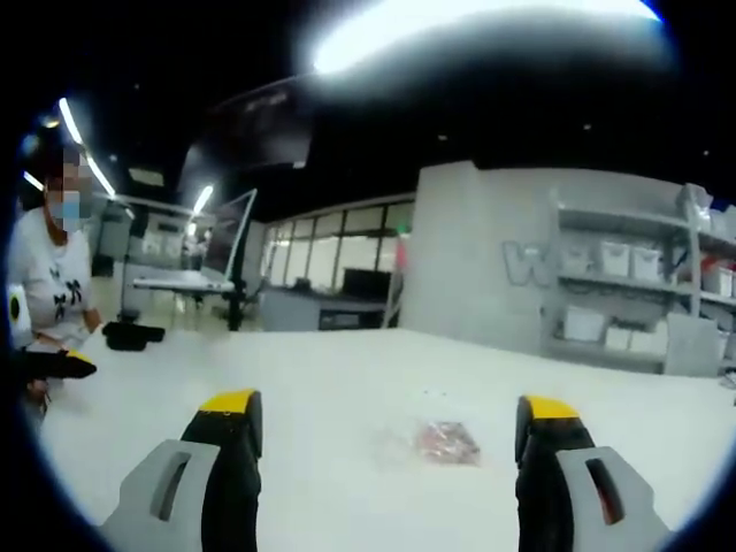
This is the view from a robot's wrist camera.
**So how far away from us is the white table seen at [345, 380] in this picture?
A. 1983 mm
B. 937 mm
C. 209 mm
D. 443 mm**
D

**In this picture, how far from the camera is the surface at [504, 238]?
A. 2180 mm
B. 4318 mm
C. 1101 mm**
A

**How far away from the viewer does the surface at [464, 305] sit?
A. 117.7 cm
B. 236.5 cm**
B

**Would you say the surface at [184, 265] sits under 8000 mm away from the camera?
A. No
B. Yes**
B

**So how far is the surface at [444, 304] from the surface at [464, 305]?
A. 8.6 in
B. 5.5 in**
A

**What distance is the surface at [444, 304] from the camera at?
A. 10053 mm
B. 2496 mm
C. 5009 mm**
B

